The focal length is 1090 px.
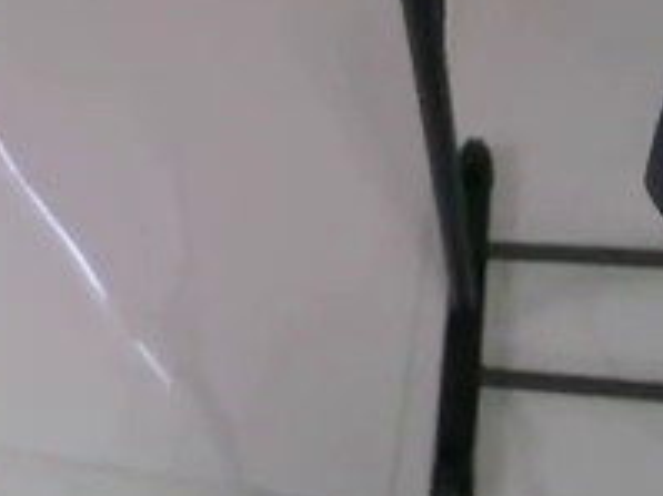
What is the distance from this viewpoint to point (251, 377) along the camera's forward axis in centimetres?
117.0

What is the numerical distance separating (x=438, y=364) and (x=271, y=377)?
0.172m

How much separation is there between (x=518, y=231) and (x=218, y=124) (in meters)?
0.377

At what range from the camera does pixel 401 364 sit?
1.157 m

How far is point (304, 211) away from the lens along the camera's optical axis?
4.119 ft

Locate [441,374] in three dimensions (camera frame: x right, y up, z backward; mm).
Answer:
(103, -123, -1124)

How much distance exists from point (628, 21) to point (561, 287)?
35.5cm

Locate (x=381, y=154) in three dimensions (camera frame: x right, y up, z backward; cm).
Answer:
(5.3, 10.9, -127.6)

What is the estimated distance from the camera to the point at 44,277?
125.7 centimetres

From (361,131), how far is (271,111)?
0.378 feet

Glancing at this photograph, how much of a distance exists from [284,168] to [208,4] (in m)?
0.282

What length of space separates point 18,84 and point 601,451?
0.833m

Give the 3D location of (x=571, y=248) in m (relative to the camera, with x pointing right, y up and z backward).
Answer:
(0.243, 0.003, -1.188)

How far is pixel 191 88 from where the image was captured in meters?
1.357

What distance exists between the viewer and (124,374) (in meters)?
1.187

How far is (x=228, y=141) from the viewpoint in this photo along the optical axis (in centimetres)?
131.2

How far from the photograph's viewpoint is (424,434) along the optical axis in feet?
3.677

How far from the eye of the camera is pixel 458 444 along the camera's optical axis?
108.0 cm
